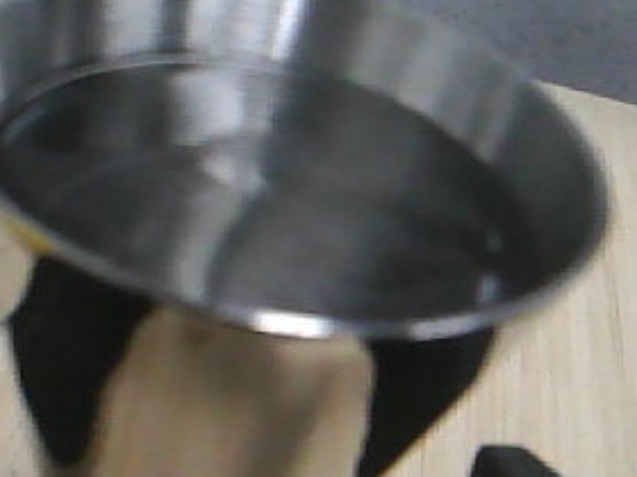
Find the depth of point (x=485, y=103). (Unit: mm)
About 103 mm
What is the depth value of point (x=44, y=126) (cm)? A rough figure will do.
About 10 cm
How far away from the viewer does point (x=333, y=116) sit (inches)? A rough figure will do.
About 4 in
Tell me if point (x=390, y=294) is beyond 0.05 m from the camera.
Yep
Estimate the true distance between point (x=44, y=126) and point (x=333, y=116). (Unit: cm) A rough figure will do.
About 3 cm
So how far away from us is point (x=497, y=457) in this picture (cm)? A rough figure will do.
About 11 cm
